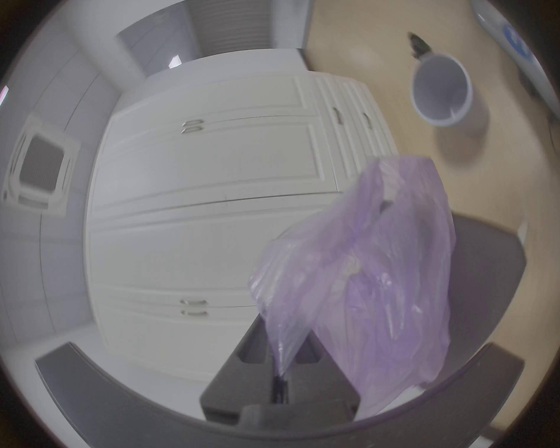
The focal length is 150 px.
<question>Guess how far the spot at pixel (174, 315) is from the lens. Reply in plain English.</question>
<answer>The depth is 0.483 m.</answer>
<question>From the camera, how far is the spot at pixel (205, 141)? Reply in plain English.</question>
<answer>It's roughly 0.585 m from the lens.</answer>
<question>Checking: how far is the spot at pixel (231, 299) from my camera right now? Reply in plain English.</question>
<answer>The camera is 0.512 m from the spot at pixel (231, 299).</answer>
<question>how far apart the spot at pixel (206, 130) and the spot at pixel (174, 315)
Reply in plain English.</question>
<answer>It comes to 0.809 m.</answer>
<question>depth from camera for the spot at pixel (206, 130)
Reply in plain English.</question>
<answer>About 0.592 m.</answer>
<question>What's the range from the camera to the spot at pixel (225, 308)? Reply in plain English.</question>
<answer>Its depth is about 0.506 m.</answer>
